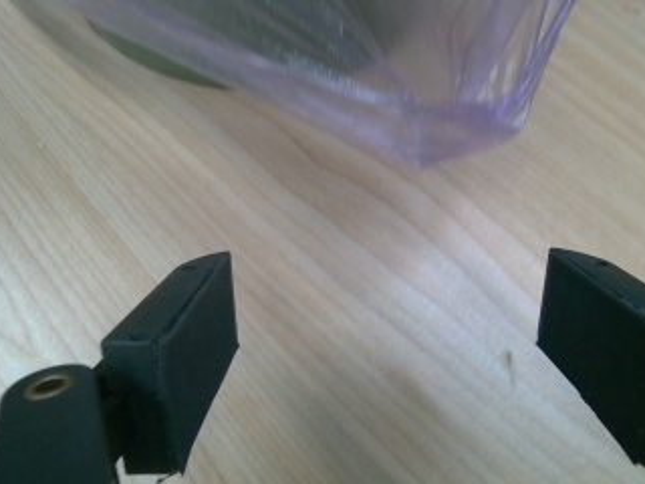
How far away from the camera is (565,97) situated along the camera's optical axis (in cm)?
18.8

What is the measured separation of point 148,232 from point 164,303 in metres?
0.081

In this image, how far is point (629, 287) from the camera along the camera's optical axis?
2.89 inches

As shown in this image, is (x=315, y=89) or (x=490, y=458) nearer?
(x=490, y=458)

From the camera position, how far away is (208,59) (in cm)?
17.7

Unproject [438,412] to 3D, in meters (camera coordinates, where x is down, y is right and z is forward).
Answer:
(0.052, 0.035, 0.131)

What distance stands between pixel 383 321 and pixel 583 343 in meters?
0.070

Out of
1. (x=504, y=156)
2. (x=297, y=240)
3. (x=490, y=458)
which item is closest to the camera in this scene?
(x=490, y=458)

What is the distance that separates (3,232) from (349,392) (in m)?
0.121

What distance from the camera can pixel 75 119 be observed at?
0.165 metres

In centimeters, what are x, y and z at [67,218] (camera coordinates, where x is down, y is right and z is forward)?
(-0.8, -8.4, 14.9)

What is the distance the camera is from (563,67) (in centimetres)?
19.6

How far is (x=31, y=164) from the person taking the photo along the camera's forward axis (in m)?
0.157

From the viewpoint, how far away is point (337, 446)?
4.93 inches

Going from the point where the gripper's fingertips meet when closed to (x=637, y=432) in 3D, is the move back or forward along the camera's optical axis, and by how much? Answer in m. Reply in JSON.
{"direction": "back", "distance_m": 0.046}

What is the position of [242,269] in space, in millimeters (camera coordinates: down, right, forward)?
(9, -26, 146)

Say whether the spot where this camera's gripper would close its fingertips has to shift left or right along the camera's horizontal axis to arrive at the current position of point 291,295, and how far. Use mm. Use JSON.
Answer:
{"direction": "left", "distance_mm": 26}

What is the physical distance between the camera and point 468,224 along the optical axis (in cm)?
15.9

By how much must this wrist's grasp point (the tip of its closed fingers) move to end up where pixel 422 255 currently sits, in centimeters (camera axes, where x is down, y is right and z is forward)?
(-0.2, 1.9, 4.1)

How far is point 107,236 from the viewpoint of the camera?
0.483 ft

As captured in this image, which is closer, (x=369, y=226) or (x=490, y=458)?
(x=490, y=458)

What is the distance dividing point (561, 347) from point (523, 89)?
0.463 feet

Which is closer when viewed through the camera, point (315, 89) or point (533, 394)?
point (533, 394)

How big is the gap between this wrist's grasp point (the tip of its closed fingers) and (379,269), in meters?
0.038

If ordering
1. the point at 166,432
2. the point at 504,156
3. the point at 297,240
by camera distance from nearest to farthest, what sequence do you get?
the point at 166,432
the point at 297,240
the point at 504,156

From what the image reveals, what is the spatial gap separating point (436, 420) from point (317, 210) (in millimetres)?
79

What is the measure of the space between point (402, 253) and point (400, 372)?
0.040 m
